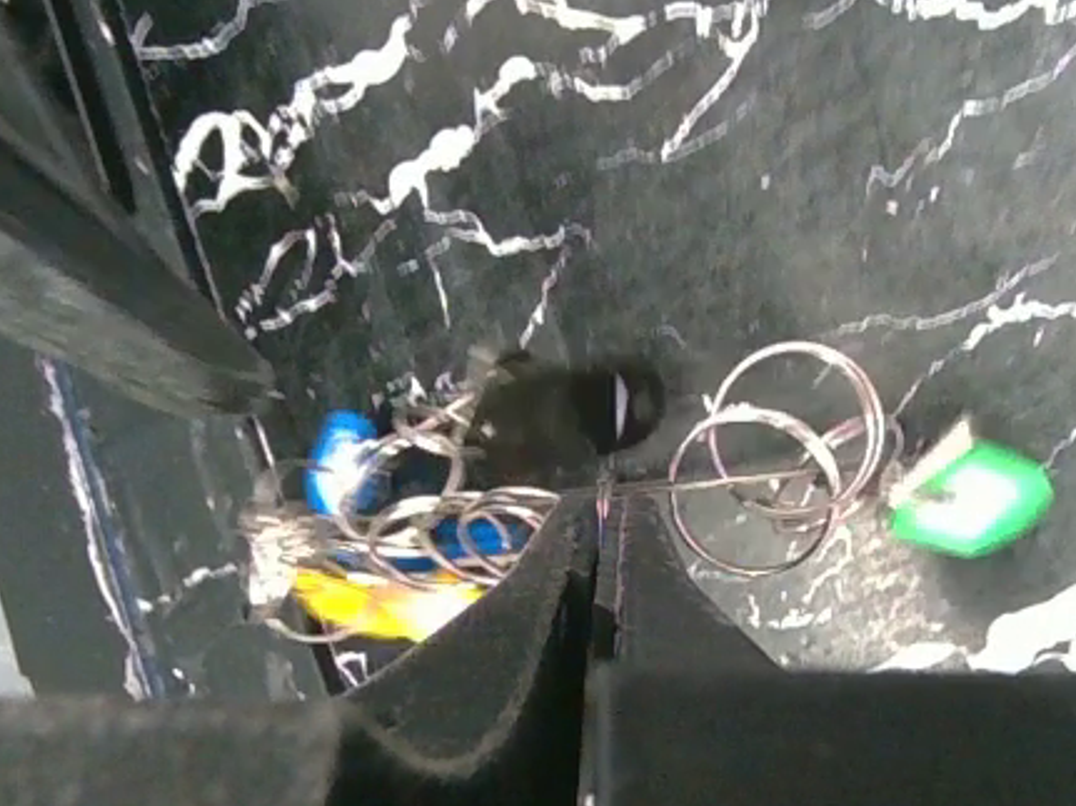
the green-tagged key near x=969, y=502 span across: 2.7cm
